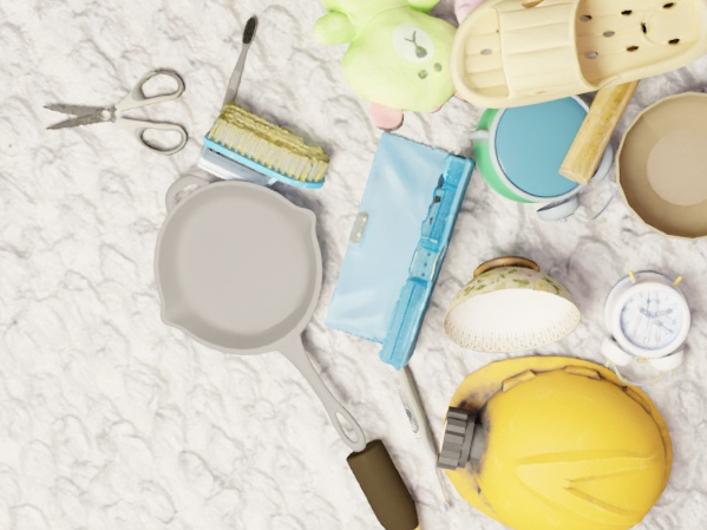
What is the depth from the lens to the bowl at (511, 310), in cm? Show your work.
Opposite edges: (445, 313), (580, 313)
Physical size parallel to the image plane ≈ 14.2 cm
Size in the image = 580 − 445 = 135 px
Focal length ≈ 1080 px
Distance = focal length × physical size / size in the image = 1080 × 14.2 / 135 = 113.6 cm
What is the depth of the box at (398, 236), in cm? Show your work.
Opposite edges: (448, 151), (383, 361)
Physical size parallel to the image plane ≈ 23.3 cm
Size in the image = √((448 − 383)² + (361 − 151)²) = 220 px
Distance = focal length × physical size / size in the image = 1080 × 23.3 / 220 = 114.4 cm
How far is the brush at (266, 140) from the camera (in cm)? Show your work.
Opposite edges: (214, 122), (325, 177)
Physical size parallel to the image plane ≈ 13.4 cm
Size in the image = √((325 − 214)² + (177 − 122)²) = 124 px
Distance = focal length × physical size / size in the image = 1080 × 13.4 / 124 = 116.7 cm
